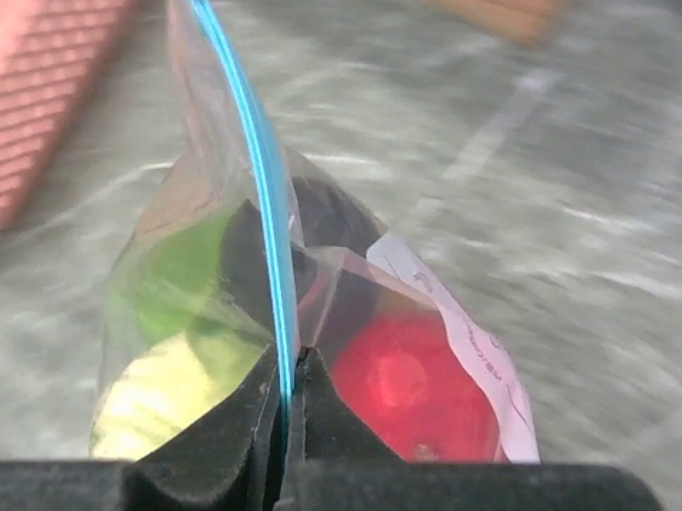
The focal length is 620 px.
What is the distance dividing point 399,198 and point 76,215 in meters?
0.215

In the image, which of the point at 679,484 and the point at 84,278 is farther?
the point at 84,278

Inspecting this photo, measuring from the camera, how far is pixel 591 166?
1.227ft

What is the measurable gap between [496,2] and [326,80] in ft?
0.398

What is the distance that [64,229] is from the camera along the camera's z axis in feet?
1.324

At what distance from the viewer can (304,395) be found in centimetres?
10.6

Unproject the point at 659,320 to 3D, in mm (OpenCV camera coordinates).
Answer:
(173, 35, 339)

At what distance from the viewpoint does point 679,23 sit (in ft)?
1.309

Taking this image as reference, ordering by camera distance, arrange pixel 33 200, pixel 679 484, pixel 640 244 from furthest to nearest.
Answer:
1. pixel 33 200
2. pixel 640 244
3. pixel 679 484

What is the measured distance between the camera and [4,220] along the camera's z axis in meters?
0.398

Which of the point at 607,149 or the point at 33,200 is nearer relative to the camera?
the point at 607,149

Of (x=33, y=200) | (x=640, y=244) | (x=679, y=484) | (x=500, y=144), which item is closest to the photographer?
(x=679, y=484)

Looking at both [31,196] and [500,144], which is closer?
[500,144]

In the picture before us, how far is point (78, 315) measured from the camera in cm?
38.1

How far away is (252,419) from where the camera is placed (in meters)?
0.093

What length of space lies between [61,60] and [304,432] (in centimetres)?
38.4

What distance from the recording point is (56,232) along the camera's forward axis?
0.404 metres

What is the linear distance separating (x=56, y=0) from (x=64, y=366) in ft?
0.736

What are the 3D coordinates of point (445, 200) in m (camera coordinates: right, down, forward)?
(0.062, -0.033, 0.377)

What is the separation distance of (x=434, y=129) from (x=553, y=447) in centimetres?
20.1

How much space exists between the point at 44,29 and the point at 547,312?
0.342m

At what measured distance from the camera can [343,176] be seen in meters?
0.391

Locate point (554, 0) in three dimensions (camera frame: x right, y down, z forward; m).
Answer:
(0.137, -0.163, 0.406)
